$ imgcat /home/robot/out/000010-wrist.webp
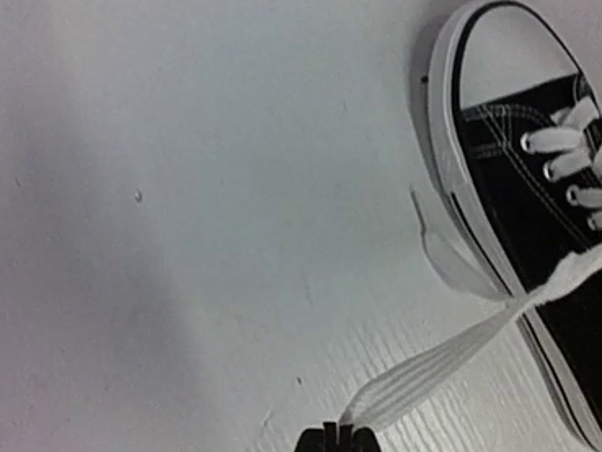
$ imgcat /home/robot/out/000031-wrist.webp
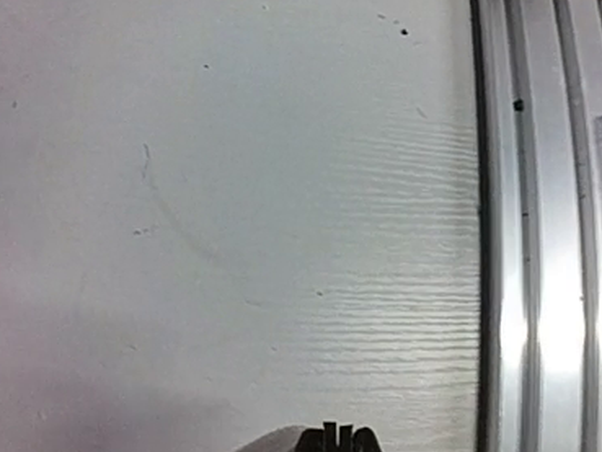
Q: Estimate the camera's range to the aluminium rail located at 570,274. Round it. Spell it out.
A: nine inches
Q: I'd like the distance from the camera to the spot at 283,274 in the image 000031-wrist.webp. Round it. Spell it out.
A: nine inches
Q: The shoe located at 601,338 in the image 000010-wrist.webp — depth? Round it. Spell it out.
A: nine inches
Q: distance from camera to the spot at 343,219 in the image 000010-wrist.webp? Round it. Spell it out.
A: ten inches
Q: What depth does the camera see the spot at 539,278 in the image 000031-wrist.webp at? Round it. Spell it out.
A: nine inches
